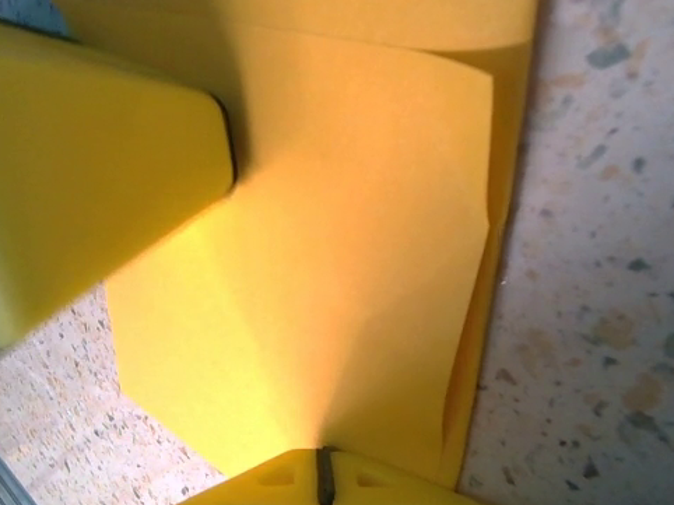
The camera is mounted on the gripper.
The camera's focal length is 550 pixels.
EE-frame delta to the paper @ (299, 319) = 0.5cm left; 2.8cm up; 0.5cm forward.
